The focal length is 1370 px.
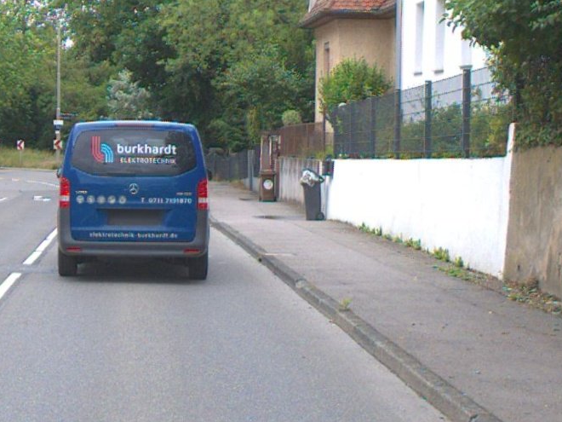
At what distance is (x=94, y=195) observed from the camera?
51.9 feet

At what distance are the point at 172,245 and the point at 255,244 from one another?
6.08 m

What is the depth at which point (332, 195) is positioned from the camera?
103 feet

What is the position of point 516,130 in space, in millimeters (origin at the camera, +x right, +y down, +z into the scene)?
(2765, -907, 16694)

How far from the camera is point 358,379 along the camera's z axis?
32.5 feet

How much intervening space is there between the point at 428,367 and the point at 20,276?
25.8 feet

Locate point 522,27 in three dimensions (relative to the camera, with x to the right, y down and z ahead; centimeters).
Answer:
(240, -176, 1410)

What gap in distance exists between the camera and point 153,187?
51.6 ft

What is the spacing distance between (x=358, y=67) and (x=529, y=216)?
22.0 meters

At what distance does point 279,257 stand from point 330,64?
74.3 feet

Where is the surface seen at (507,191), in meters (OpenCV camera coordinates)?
(2.69, -0.23, 16.86)

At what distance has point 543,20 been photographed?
1297 centimetres

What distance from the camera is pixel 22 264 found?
1871cm

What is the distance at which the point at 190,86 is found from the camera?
205ft

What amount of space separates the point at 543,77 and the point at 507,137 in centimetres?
100

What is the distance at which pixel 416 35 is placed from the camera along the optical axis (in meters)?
28.6

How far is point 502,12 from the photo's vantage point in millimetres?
13959
